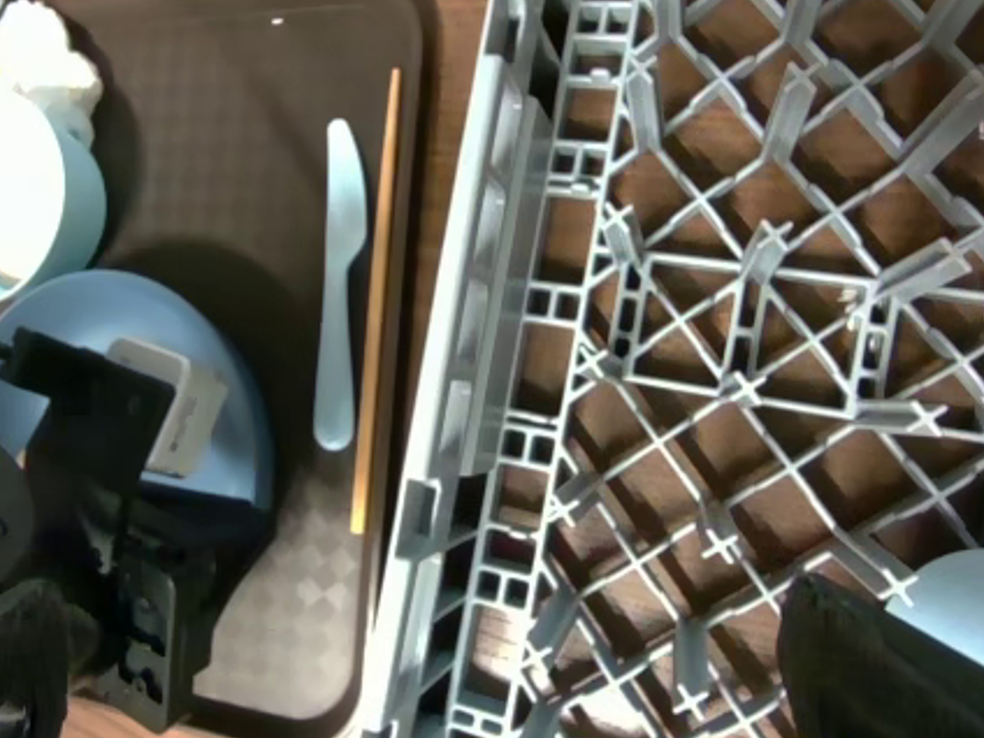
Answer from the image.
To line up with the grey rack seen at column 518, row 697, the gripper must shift right.
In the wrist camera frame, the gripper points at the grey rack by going down.
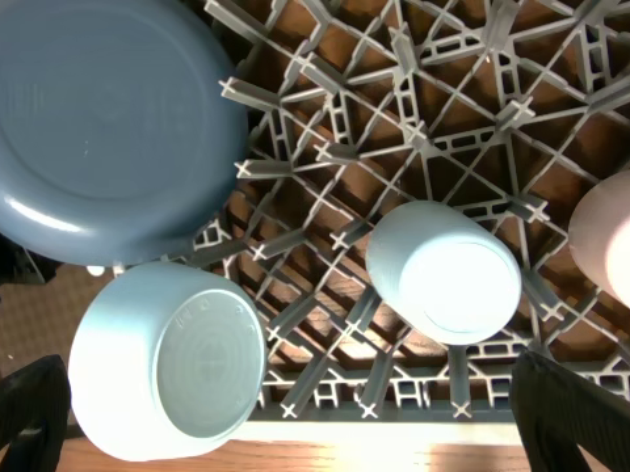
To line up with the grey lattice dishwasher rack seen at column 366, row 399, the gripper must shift right.
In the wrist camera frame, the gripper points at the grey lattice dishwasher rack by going down.
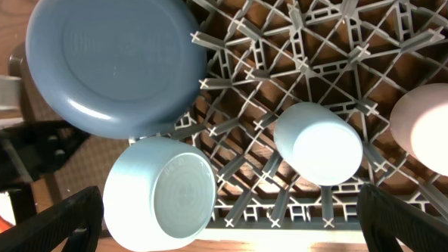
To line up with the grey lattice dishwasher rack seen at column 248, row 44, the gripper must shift right.
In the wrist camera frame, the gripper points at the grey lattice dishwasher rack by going up.
